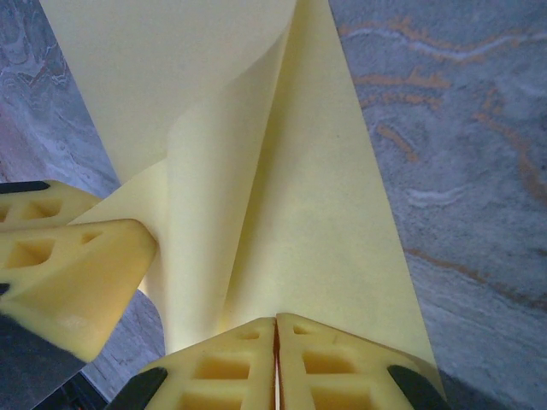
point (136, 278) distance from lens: 10.3 cm
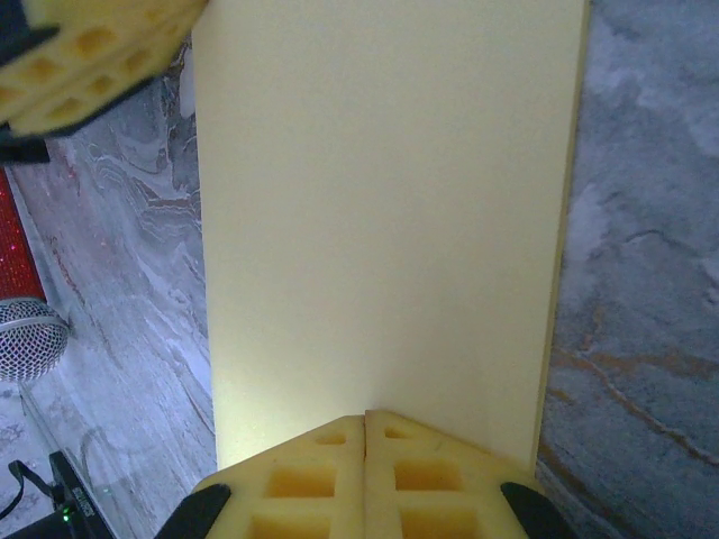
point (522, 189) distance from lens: 6.2 cm
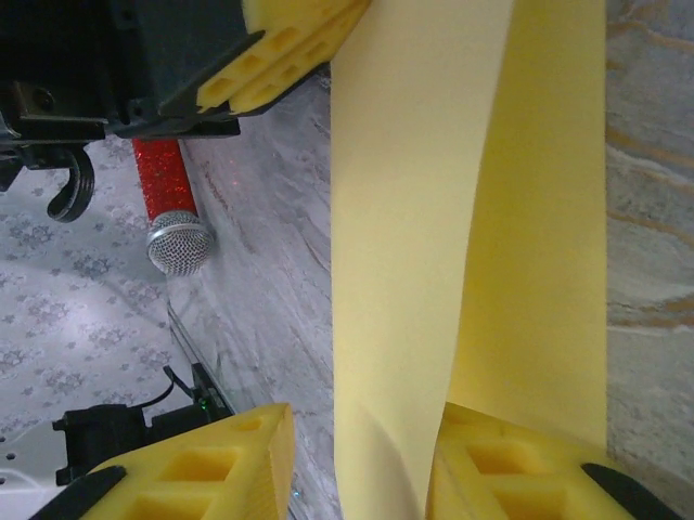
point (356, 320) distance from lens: 15.1 cm
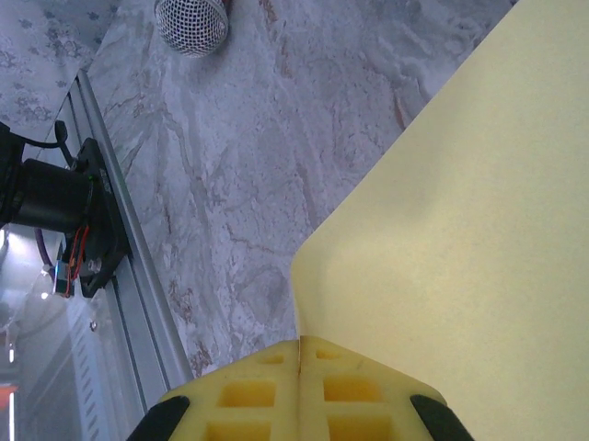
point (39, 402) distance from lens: 36.2 cm
